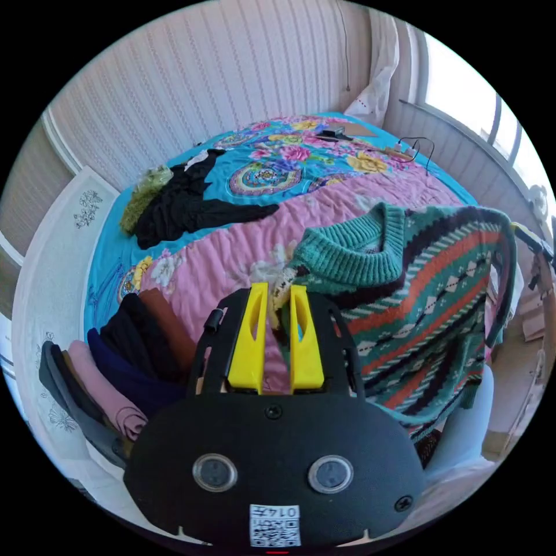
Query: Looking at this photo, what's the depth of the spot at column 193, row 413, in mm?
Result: ~43 millimeters.
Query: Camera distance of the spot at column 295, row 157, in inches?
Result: ~29.0 inches.
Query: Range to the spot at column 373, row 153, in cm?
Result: ~71.2 centimeters.
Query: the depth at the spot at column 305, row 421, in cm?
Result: ~4.3 centimeters.
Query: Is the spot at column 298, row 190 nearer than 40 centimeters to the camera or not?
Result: No.
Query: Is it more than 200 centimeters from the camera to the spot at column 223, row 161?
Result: No.
